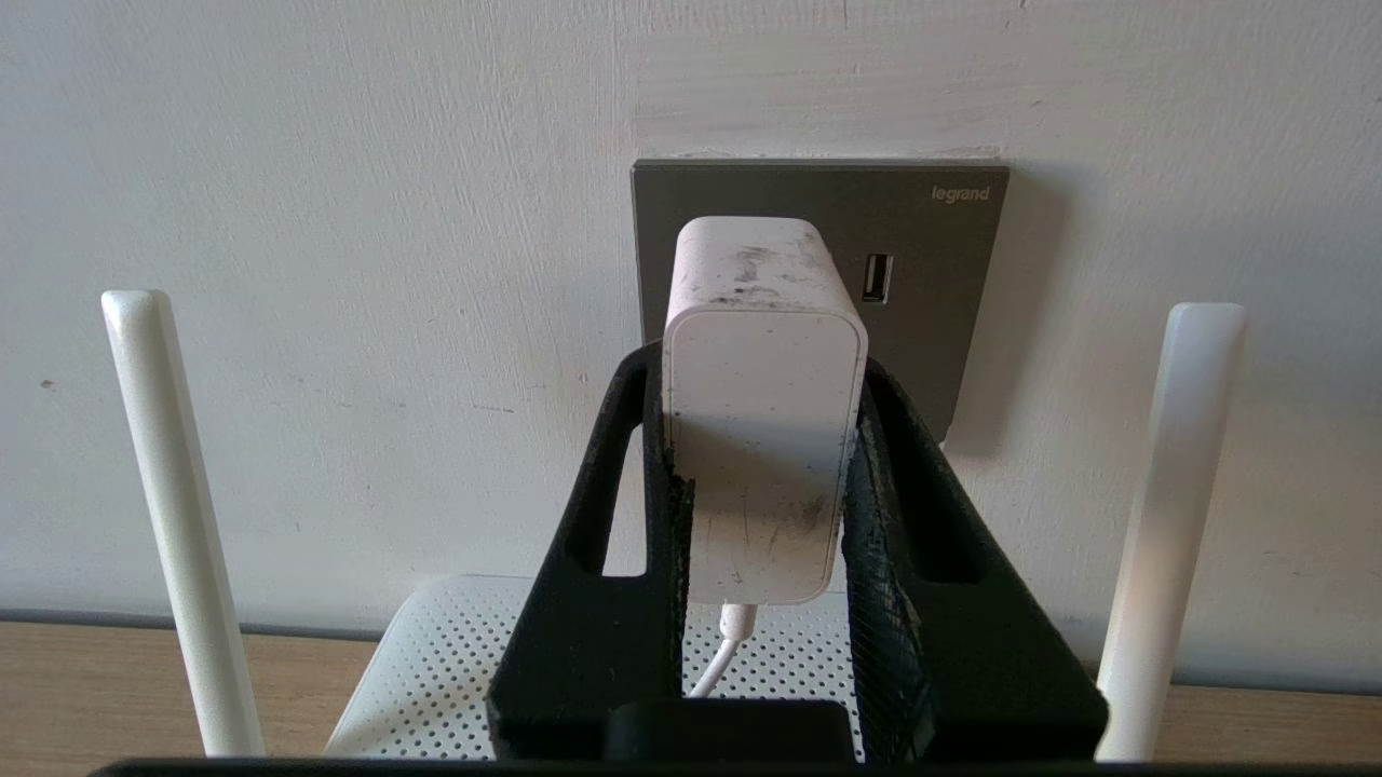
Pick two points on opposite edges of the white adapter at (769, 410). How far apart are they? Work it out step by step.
Physical size ≈ 2.9 cm
Opposite edges: (663, 408), (855, 413)
Size in pixels = sqrt((855 - 663)^2 + (413 - 408)^2) = 192 px
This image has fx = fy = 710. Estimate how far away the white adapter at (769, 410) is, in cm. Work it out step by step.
Depth = focal length * physical size / size in pixels = 710 * 2.9 / 192 = 10.7 cm
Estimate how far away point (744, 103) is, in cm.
16.6
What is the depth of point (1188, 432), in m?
0.139
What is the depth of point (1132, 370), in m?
0.197
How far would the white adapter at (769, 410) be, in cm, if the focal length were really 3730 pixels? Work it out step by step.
Depth = focal length * physical size / size in pixels = 3730 * 2.9 / 192 = 56.3 cm
